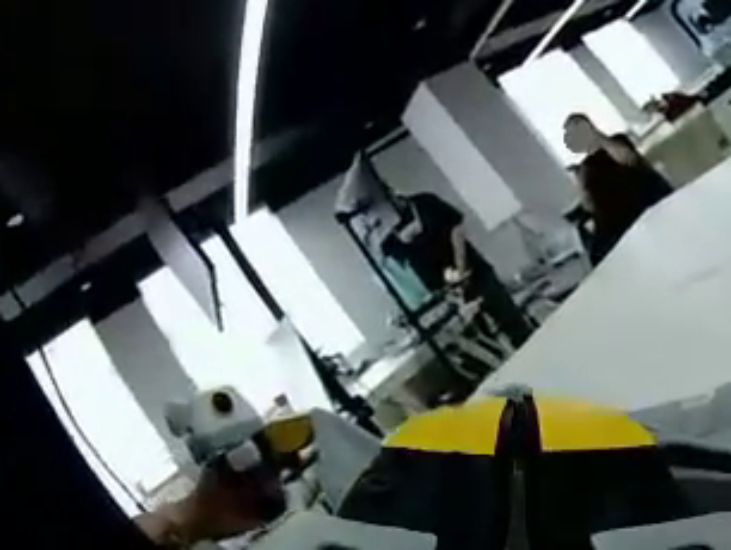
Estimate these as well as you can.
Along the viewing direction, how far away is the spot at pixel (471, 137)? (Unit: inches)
~180.7 in
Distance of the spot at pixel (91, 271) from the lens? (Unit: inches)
~169.1 in
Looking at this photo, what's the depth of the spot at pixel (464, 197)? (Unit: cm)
~505.6 cm
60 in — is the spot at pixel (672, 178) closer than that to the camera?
No
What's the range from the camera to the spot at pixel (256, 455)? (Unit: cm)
~39.2 cm
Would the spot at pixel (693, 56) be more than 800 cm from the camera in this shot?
No
